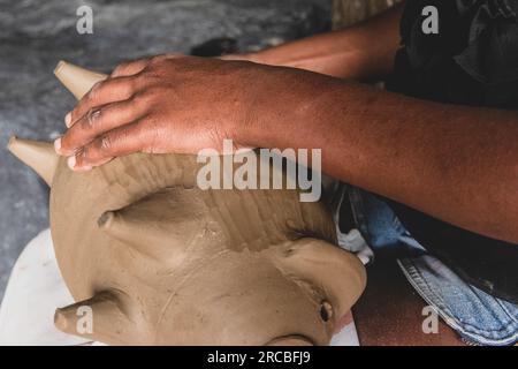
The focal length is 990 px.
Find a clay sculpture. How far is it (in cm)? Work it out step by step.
Location: (189, 253)
Edge pixels: (9, 149), (351, 305)
Size in the image = sqrt((351 - 9)^2 + (305 - 149)^2) = 376 px
Physical size ≈ 32.0 cm
Depth = focal length * physical size / size in the image = 990 * 32.0 / 376 = 84.3 cm
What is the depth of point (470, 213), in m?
0.760
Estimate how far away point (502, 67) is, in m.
0.863
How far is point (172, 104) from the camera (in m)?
0.841
